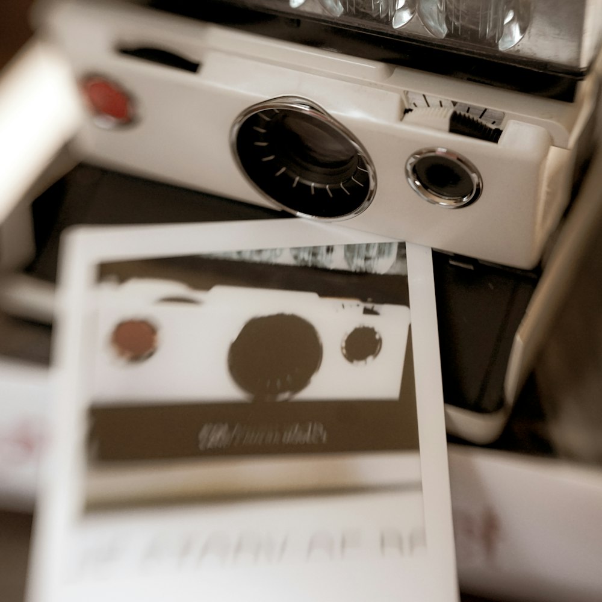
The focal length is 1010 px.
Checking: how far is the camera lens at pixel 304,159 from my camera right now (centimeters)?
Looks like 22.8 cm.
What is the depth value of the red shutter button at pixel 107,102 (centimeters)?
Maybe 22.3 cm.
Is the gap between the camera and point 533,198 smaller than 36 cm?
Yep.
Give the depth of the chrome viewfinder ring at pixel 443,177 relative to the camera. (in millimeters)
Roughly 207 mm.
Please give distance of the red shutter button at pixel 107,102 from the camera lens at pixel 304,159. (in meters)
Estimated: 0.046 m.
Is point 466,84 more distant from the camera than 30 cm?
Nope.
